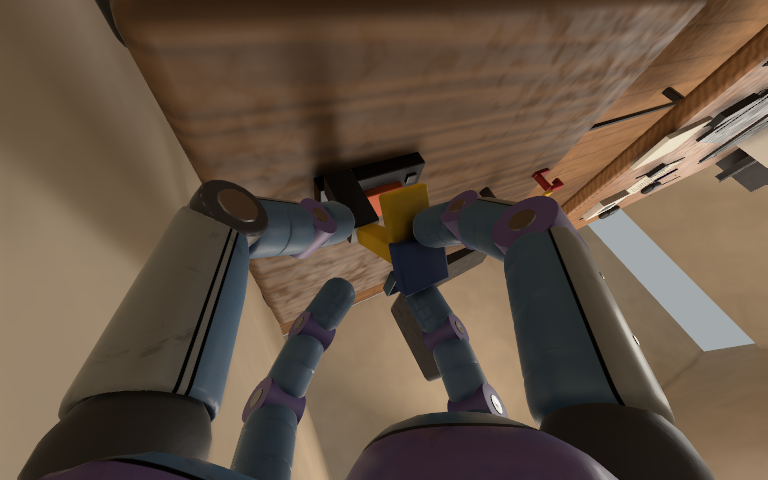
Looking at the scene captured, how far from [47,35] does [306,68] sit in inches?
13.34

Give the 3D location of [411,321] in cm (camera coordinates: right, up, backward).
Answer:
(16.6, -49.1, -175.5)

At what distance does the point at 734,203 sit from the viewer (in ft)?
10.85

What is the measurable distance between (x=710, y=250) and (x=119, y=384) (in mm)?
5430

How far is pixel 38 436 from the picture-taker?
0.480ft

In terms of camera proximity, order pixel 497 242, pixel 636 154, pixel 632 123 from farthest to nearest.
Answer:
pixel 632 123
pixel 636 154
pixel 497 242

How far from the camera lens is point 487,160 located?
0.42 meters

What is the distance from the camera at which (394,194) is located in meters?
0.15

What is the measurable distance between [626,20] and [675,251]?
5182 millimetres

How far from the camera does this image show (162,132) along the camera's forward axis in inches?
27.16

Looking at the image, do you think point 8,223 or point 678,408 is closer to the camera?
point 8,223

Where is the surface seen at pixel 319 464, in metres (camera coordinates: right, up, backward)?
(-0.359, -1.249, -1.620)

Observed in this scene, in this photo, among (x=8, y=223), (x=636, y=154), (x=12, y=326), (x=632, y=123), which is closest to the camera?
(x=12, y=326)

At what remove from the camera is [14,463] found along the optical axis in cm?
13.1

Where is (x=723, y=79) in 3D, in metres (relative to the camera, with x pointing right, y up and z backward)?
(0.815, 0.385, -0.699)

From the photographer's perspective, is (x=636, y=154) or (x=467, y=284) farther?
(x=467, y=284)

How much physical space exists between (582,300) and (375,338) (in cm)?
365.9

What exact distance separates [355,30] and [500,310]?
4.27m

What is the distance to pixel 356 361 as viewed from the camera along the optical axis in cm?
335.8

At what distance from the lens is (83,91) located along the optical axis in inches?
13.47

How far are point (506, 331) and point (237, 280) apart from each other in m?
4.29

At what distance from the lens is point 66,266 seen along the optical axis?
0.21m

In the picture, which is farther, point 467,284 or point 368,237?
point 467,284
